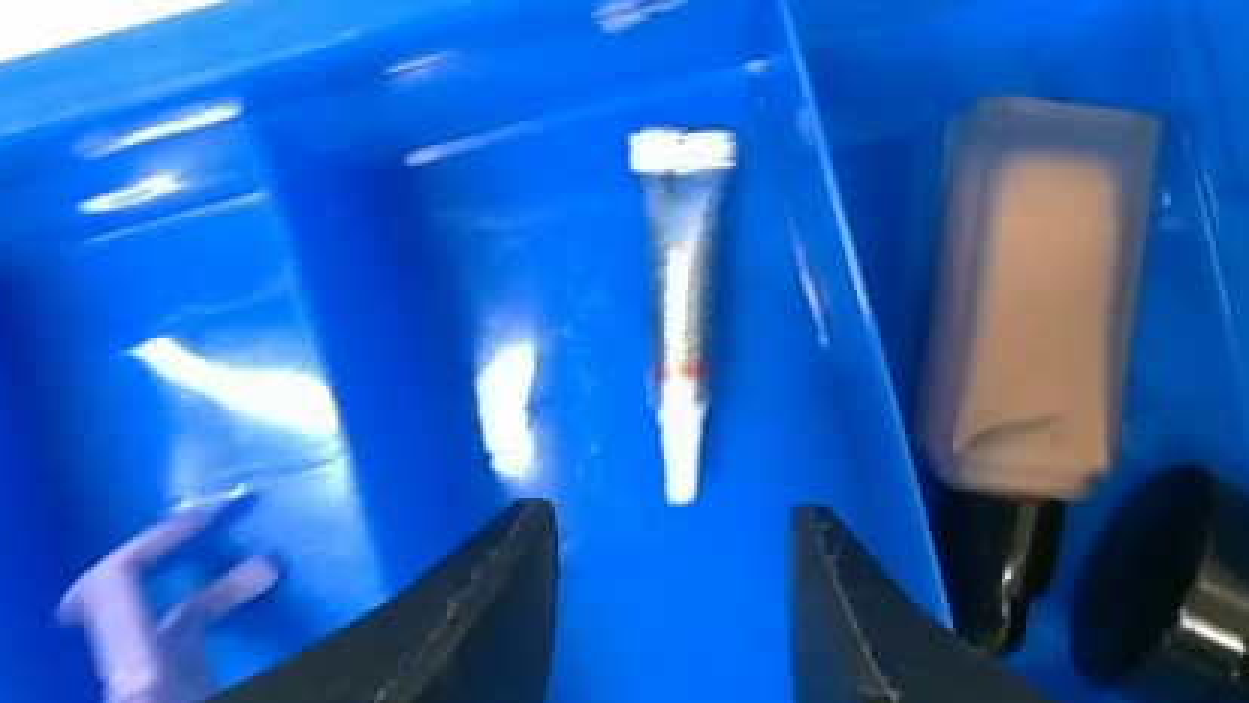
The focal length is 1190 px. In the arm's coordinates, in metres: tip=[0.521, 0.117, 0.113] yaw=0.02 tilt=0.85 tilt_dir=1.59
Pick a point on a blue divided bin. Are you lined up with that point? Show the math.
Blue divided bin: at (297, 242)
Going straight down, the gripper lands at: (688, 467)
Gap right in the picture: about -0.058 m
Gap up in the picture: about 0.039 m
Picture right, in the arm's axes = (cos(yaw), sin(yaw)) = (cos(0.02), sin(0.02)) = (1.000, 0.020)
Picture up, in the arm's axes = (-sin(yaw), cos(yaw)) = (-0.020, 1.000)
Move = gap right * picture right + gap up * picture up = -0.058 * (1.000, 0.020) + 0.039 * (-0.020, 1.000) = (-0.059, 0.038) m
Target = tip + move = (0.521, 0.117) + (-0.059, 0.038) = (0.462, 0.155) m
Length of the move = sqrt((-0.059)^2 + 0.038^2) = 0.070 m
Lined up (within 0.02 m)? 0.070 >= 0.02, so no
